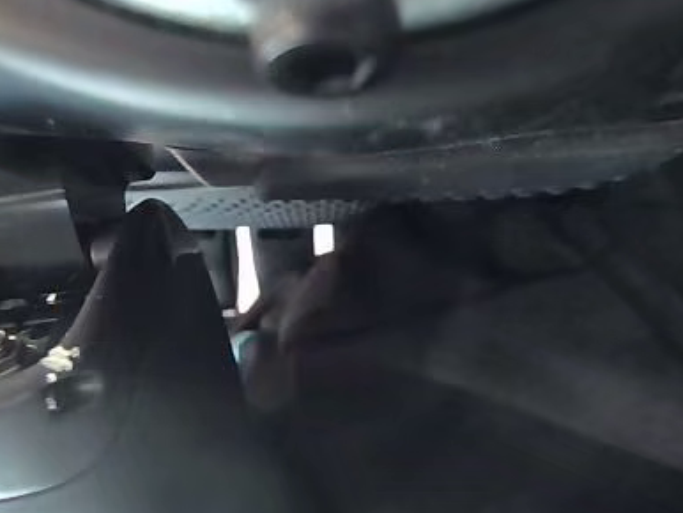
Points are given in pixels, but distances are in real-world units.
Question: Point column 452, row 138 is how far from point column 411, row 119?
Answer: approximately 7 mm

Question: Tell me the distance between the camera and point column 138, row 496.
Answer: approximately 56 mm

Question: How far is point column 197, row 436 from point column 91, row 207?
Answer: approximately 31 mm

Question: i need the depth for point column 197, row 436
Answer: approximately 65 mm

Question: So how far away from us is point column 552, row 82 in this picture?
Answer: approximately 58 mm

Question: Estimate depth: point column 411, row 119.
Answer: approximately 59 mm

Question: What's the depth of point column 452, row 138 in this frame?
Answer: approximately 64 mm

